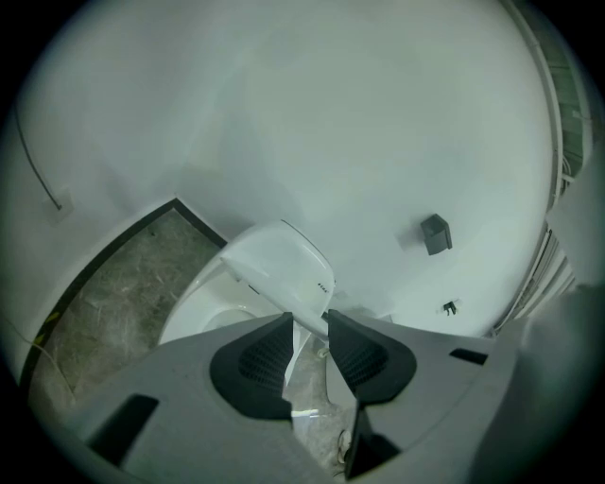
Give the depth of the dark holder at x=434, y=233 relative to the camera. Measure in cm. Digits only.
53.1
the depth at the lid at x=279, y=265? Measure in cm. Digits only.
45.8
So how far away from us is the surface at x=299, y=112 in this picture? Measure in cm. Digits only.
39.7
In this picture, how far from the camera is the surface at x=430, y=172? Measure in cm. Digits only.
45.1
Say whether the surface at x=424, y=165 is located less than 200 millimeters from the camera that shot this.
no
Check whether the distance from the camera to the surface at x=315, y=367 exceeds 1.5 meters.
no
